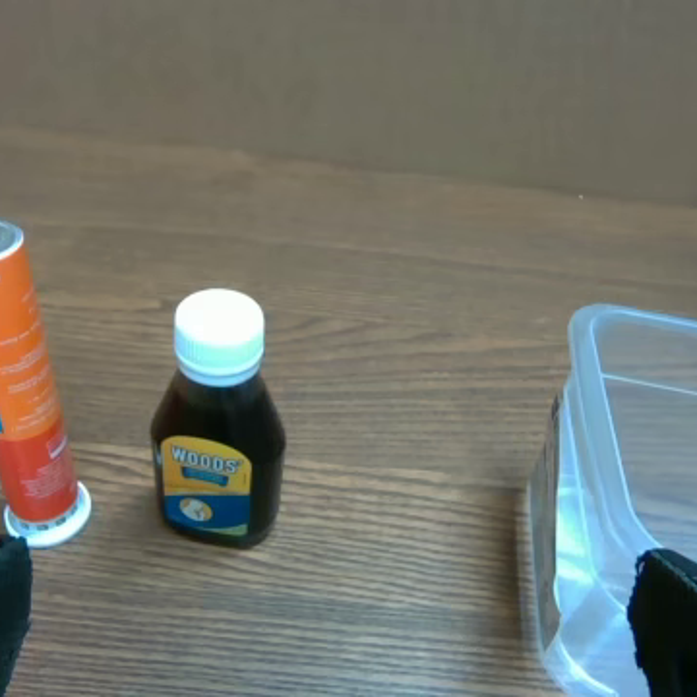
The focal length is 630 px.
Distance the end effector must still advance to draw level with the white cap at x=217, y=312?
Around 12.1cm forward.

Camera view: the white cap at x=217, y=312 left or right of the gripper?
Left for the white cap at x=217, y=312.

